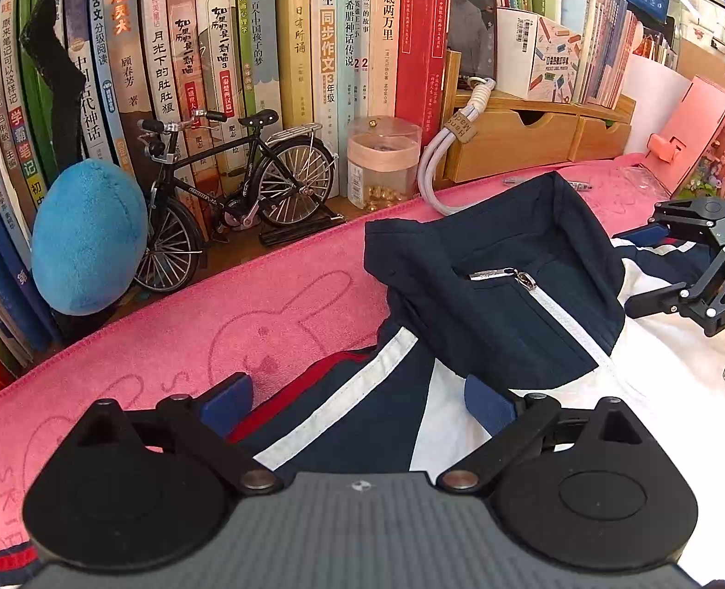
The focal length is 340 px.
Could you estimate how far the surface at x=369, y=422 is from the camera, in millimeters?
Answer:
124 mm
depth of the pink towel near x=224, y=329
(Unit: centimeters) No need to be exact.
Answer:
17 cm
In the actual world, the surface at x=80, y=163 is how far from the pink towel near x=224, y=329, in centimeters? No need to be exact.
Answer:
12 cm
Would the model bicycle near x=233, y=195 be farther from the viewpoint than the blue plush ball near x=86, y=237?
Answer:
yes
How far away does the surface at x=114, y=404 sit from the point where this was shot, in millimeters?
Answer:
78 mm
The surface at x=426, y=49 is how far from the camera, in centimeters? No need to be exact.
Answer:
20 cm
